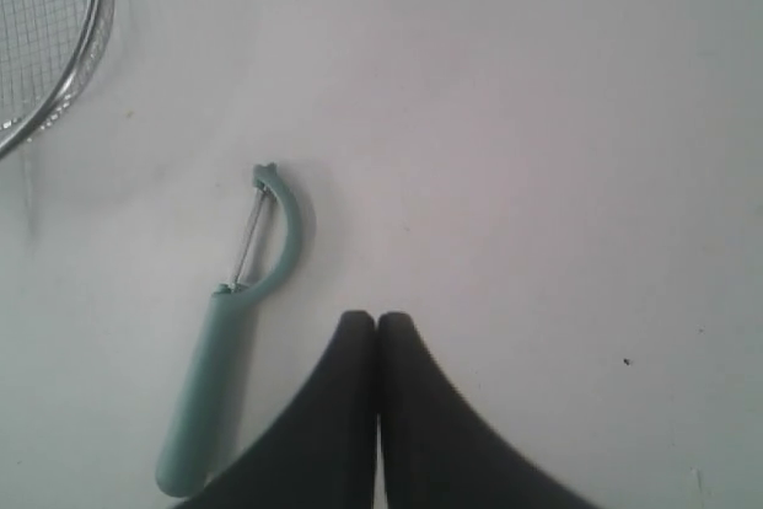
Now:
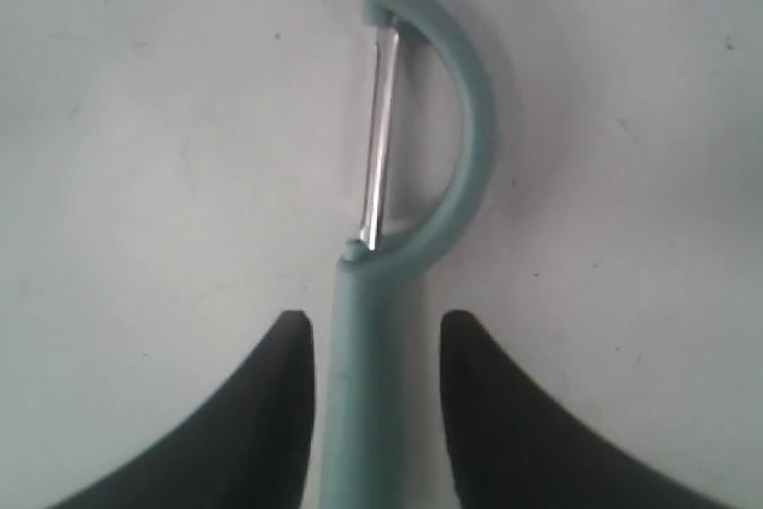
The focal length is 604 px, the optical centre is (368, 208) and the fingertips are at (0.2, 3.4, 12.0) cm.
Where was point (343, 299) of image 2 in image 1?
[210, 311]
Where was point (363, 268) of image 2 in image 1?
[218, 294]
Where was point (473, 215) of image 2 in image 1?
[282, 284]
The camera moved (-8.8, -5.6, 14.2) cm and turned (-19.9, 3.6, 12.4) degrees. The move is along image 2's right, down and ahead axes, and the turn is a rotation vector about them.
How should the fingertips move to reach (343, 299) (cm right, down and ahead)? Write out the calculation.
Same point in image 1: (210, 311)
Lens distortion: small
Corrected for the turn = (210, 311) rotated by (19.9, -3.6, -12.4) degrees = (174, 137)
Parallax in x = 174 - 343 = -169 px
Pixels from centre = 174 - 368 = -194 px
Depth = (focal length × move right - pixels from centre × move ahead) / parallax = (604 × (-8.8) - (-194) × 14.2) / (-169) = (-5315.2 - (-2754.8)) / (-169) = -2560.4 / (-169) = 15.2 cm
Right of the camera = (x - centre x) × depth / focal length = (343 - 368) × 15.2 / 604 = -0.6 cm
Down from the camera = (y - centre y) × depth / focal length = (299 - 208) × 15.2 / 604 = 2.3 cm
Offset = (right, down, depth) - fingertips = (-0.6, 2.3, 15.2) - (0.2, 3.4, 12.0) = (-0.8, -1.1, 3.2) cm
If I closed now, would that point be between the fingertips? no
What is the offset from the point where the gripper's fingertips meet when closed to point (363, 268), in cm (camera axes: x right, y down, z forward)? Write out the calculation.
Same point in image 1: (218, 294)
Lens distortion: small
Corrected for the turn = (218, 294) rotated by (19.9, -3.6, -12.4) degrees = (176, 119)
Parallax in x = 176 - 363 = -187 px
Pixels from centre = 176 - 368 = -192 px
Depth = (focal length × move right - pixels from centre × move ahead) / parallax = (604 × (-8.8) - (-192) × 14.2) / (-187) = (-5315.2 - (-2726.4)) / (-187) = -2588.8 / (-187) = 13.8 cm
Right of the camera = (x - centre x) × depth / focal length = (363 - 368) × 13.8 / 604 = -0.1 cm
Down from the camera = (y - centre y) × depth / focal length = (268 - 208) × 13.8 / 604 = 1.4 cm
Offset = (right, down, depth) - fingertips = (-0.1, 1.4, 13.8) - (0.2, 3.4, 12.0) = (-0.3, -2.0, 1.8) cm
If I closed now, would that point be between the fingertips? no
